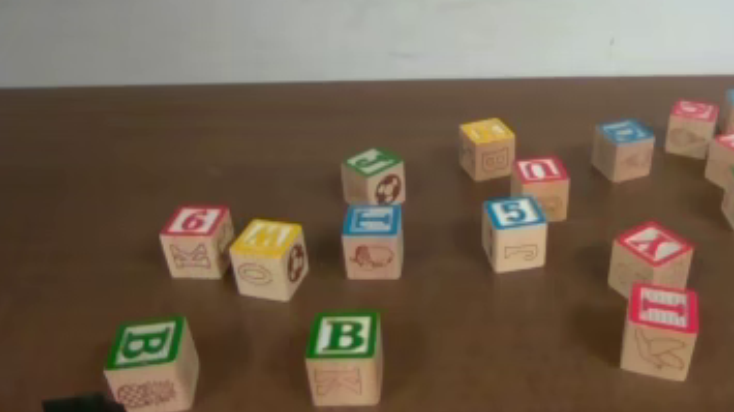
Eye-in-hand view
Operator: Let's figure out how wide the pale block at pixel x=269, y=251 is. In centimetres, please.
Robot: I'd estimate 3.9 centimeters.
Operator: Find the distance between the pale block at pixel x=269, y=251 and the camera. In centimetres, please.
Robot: Estimated at 35.4 centimeters.
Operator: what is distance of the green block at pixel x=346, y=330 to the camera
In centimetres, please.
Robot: Approximately 30.2 centimeters.
